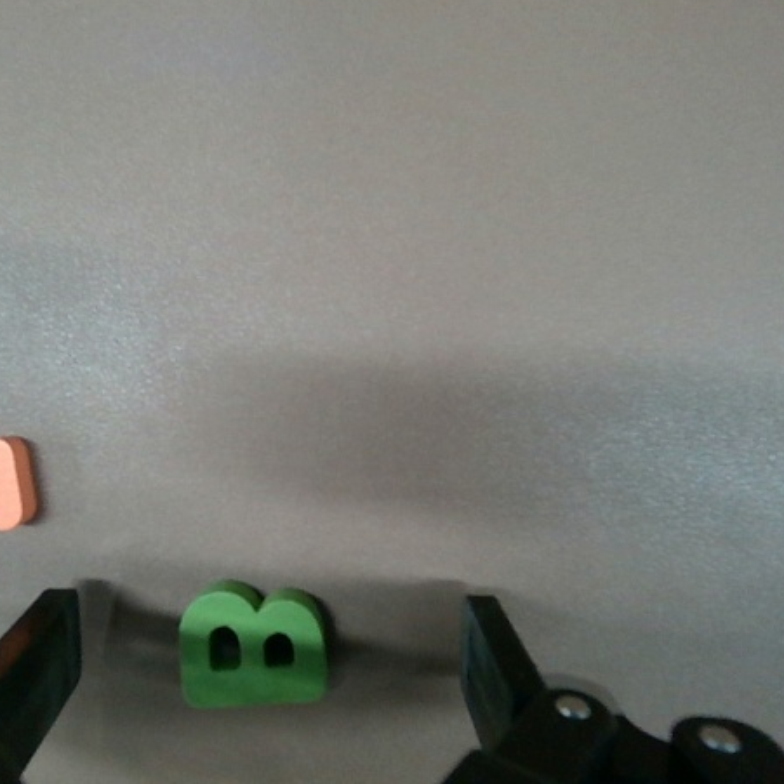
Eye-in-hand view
> Set the gripper width for the small green letter near (x=251, y=652): how wide is it? Roughly is fine.
~3 centimeters
